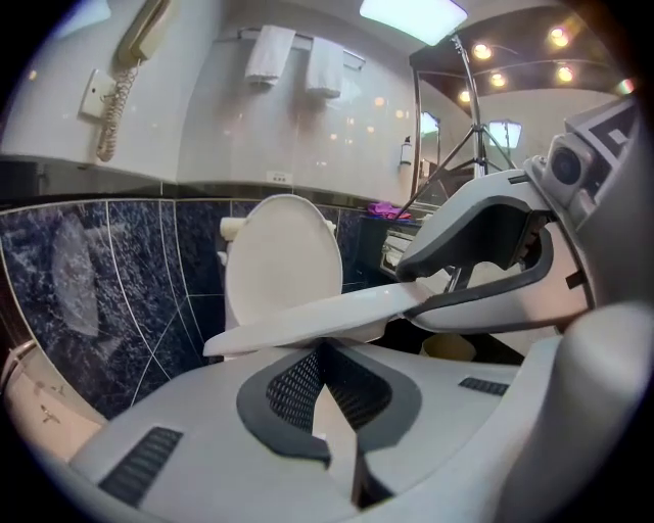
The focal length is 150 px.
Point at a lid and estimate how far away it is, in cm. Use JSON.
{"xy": [284, 256], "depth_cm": 44.9}
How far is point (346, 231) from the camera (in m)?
0.750
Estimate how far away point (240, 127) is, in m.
0.433
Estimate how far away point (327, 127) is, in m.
0.549
